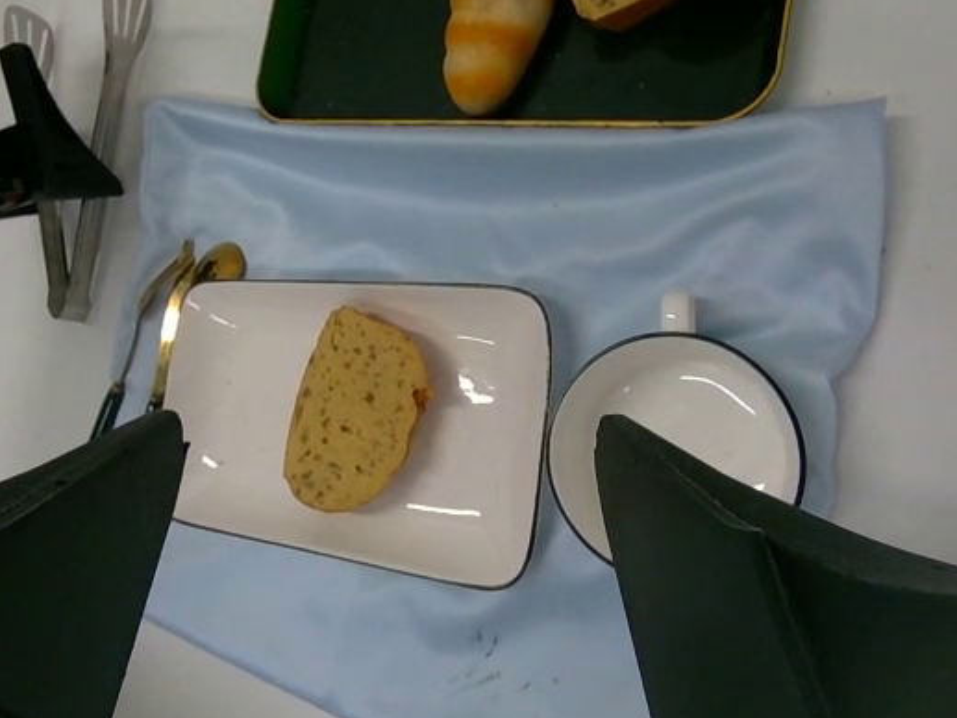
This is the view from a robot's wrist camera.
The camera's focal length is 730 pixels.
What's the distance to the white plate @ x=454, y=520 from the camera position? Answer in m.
Looks like 0.379m.
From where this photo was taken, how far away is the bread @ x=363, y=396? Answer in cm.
Approximately 39.9cm.
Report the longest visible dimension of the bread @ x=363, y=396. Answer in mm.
It's 111mm long.
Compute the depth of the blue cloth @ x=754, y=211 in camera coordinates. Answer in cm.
It's roughly 33.8cm from the lens.
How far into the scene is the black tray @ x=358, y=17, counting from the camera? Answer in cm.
47.5cm from the camera.
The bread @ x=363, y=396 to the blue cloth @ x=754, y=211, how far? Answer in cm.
Around 21.7cm.
